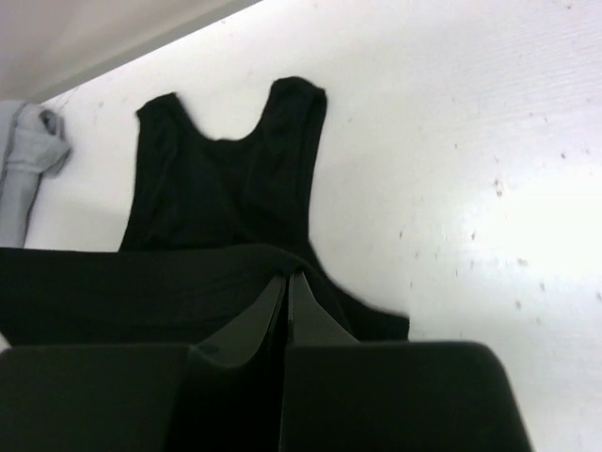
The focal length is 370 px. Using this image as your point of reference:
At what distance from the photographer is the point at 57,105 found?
547 mm

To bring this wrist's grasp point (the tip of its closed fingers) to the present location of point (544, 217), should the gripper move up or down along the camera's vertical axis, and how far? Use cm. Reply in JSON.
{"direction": "up", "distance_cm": 2.8}

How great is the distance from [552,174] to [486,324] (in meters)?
0.114

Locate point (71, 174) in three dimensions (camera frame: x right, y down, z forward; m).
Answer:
(-0.320, -0.076, 0.509)

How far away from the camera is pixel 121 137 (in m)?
0.470

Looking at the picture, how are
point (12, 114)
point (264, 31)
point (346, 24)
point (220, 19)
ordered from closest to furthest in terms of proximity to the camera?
point (346, 24), point (264, 31), point (220, 19), point (12, 114)

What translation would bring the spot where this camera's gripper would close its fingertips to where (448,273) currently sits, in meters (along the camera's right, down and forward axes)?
(0.113, 0.014, 0.126)

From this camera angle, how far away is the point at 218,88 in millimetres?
406

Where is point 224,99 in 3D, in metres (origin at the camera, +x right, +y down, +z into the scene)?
(-0.085, -0.141, 0.400)

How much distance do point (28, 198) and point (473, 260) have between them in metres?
0.593

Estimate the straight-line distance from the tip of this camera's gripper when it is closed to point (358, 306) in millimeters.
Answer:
164

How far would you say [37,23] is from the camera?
0.457 meters

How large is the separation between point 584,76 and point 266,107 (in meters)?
0.260

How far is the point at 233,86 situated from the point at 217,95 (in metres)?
0.022

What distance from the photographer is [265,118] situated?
36.9cm

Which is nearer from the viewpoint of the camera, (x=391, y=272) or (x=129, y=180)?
(x=391, y=272)

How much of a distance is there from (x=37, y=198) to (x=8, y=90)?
0.215 meters

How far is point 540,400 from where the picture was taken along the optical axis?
0.783ft

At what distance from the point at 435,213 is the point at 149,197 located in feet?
1.040

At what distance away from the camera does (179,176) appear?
0.411m

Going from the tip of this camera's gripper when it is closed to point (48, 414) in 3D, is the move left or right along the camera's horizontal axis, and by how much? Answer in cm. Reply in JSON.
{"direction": "left", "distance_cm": 1.6}

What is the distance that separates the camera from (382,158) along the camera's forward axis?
0.311 meters

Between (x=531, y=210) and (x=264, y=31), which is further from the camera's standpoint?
(x=264, y=31)

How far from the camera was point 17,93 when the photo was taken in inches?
24.07

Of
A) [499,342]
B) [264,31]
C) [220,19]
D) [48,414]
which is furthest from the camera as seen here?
[220,19]

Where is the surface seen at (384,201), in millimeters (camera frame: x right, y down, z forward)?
(67, -23, 305)

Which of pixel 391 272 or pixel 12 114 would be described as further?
pixel 12 114
